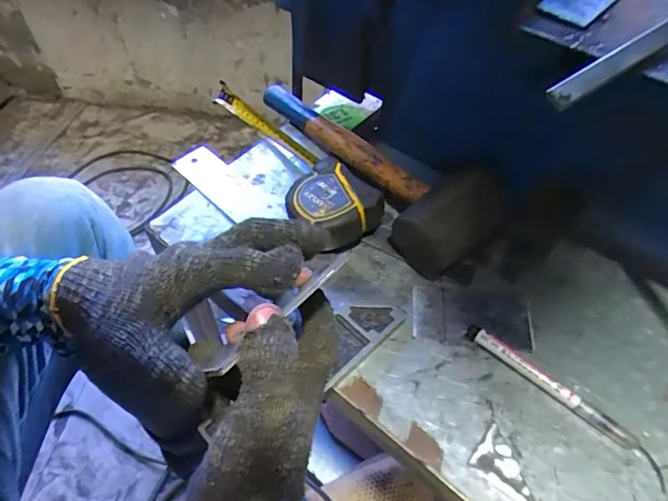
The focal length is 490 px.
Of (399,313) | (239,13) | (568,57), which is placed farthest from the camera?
(239,13)

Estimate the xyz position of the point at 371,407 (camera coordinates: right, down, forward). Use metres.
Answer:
(0.029, 0.121, 0.381)

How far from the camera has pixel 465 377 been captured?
15.71 inches

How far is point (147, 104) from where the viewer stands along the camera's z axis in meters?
1.352

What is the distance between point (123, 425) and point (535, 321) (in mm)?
747

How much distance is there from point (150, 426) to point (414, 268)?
384mm

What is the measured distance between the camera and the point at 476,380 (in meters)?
0.398

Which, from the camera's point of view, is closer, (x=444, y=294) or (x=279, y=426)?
(x=279, y=426)

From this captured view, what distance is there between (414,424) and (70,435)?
74.9 centimetres

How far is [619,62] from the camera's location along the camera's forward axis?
324 millimetres

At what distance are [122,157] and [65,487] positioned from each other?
2.536ft

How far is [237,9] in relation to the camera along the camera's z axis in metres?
1.061

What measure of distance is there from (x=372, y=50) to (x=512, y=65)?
144mm

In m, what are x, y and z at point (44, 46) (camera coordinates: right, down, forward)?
(-0.747, -0.525, 1.207)

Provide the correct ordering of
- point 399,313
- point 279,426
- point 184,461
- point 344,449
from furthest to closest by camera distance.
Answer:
1. point 344,449
2. point 184,461
3. point 399,313
4. point 279,426

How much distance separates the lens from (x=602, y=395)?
396mm

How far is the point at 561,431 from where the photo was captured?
37.6cm

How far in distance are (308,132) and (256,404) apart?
36.5 centimetres

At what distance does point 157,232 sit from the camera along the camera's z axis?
18.46 inches

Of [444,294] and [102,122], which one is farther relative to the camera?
[102,122]

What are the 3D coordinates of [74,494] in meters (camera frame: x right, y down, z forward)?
(-0.442, 0.416, 0.802)

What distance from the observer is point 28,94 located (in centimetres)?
134.7

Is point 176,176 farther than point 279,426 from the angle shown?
Yes
